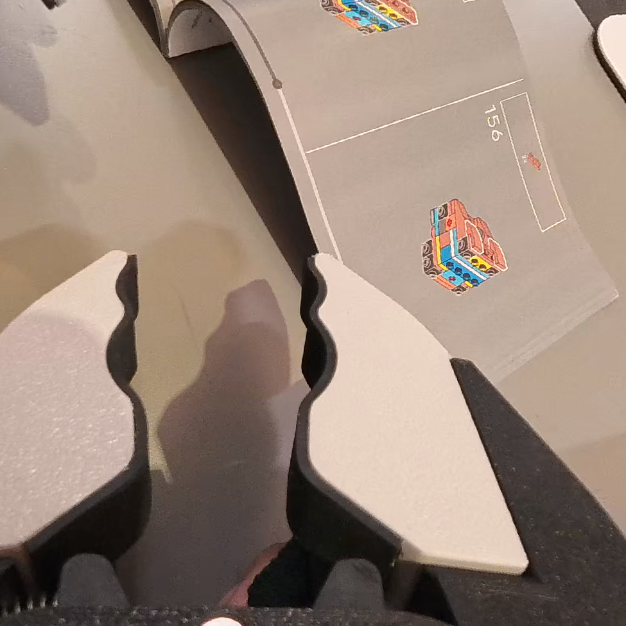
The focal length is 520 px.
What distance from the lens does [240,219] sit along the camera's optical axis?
0.588 feet

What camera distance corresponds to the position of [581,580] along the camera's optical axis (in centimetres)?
6.9

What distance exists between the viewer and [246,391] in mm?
160

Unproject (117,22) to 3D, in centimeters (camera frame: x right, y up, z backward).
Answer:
(-7.7, 11.3, -18.5)

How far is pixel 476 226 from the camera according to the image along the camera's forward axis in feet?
0.675

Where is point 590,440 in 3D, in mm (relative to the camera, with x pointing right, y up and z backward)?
(95, -45, -210)

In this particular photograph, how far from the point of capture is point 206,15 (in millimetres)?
182

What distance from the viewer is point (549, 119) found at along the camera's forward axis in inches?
10.57

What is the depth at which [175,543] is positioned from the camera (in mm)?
138

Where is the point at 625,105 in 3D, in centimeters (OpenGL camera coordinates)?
(15.5, 10.9, -29.8)

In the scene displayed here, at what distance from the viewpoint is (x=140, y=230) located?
0.531 feet

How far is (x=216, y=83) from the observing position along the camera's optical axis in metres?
0.195
